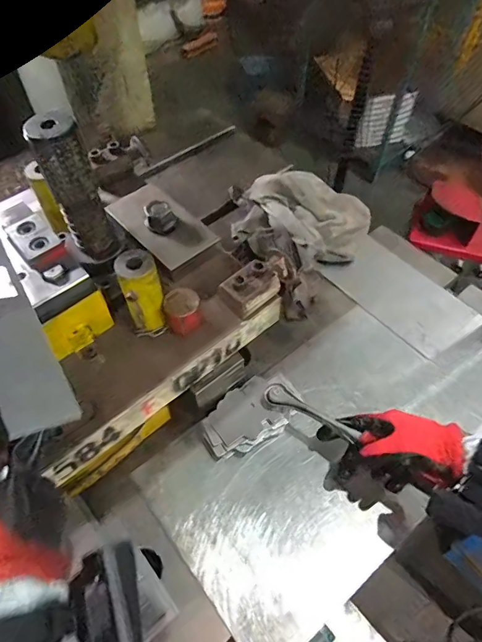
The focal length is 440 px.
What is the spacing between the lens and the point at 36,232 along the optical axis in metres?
0.47

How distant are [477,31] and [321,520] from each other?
8.647 ft

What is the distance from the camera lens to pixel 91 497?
0.51 metres

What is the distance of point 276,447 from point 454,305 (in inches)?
14.06

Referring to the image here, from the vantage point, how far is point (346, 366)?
627 millimetres

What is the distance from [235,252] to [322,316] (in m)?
0.19

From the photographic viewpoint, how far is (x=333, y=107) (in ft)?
7.58

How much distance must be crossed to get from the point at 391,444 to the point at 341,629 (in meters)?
0.94

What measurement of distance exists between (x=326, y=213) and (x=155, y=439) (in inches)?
18.28

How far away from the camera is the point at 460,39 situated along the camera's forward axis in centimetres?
230.5

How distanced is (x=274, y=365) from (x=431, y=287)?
0.932 feet

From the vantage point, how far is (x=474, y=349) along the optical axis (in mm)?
634

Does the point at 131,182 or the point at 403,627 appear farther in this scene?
the point at 403,627

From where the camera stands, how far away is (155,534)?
1.643 ft

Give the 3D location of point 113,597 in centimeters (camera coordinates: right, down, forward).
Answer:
(-8.2, 17.9, 28.4)

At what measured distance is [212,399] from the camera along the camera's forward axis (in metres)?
0.54

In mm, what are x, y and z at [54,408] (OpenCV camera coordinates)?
(-153, 72, 363)

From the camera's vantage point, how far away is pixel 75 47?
25.9 centimetres

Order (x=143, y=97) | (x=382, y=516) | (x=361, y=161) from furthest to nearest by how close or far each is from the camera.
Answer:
(x=361, y=161), (x=143, y=97), (x=382, y=516)

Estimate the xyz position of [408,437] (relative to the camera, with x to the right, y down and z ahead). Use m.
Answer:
(0.172, 0.121, 0.454)

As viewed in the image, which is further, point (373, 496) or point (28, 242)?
point (373, 496)

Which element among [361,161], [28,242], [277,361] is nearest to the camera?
[28,242]
